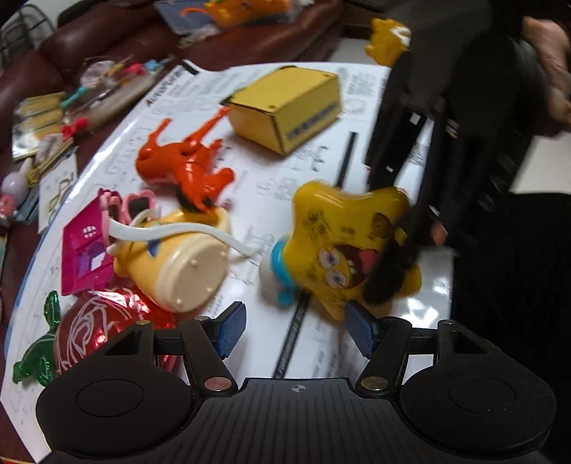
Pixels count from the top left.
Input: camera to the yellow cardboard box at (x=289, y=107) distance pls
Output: around 24.1 cm
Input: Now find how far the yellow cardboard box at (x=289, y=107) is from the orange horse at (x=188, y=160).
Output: around 11.2 cm
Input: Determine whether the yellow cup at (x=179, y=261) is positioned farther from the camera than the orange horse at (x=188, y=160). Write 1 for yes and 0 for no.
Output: 0
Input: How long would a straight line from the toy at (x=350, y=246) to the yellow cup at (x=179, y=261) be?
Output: around 11.3 cm
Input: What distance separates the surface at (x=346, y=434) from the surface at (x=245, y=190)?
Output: around 24.9 cm
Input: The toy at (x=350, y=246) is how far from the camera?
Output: around 13.8 cm
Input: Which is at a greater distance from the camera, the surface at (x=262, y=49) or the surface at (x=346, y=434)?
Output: the surface at (x=262, y=49)
